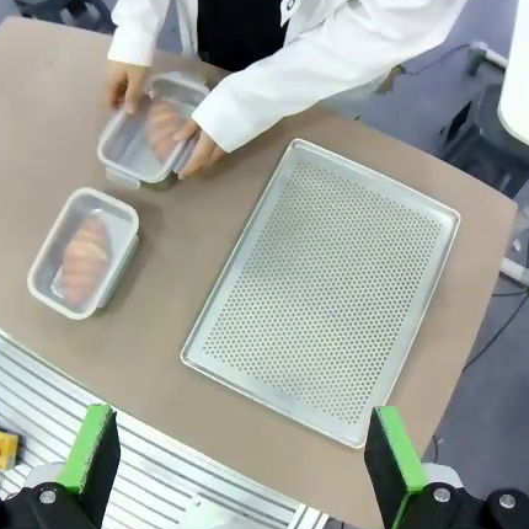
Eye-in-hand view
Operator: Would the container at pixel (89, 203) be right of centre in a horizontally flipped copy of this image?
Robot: Yes
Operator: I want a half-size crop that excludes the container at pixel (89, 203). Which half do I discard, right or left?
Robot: Left
